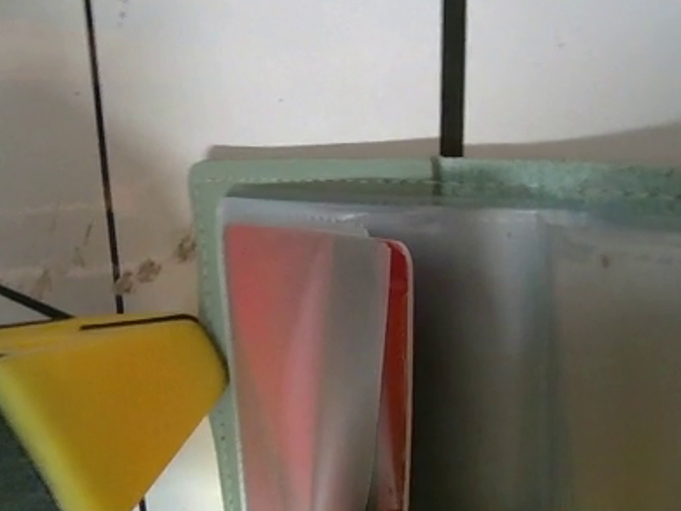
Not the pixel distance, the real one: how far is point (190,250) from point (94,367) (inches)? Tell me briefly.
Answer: Close to 1.3 inches.
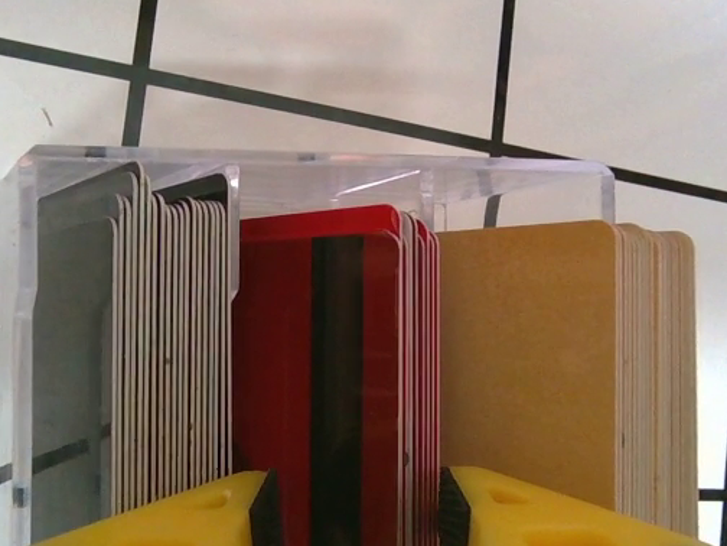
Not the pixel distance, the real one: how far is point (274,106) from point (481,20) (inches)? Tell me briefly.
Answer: Close to 2.7 inches.
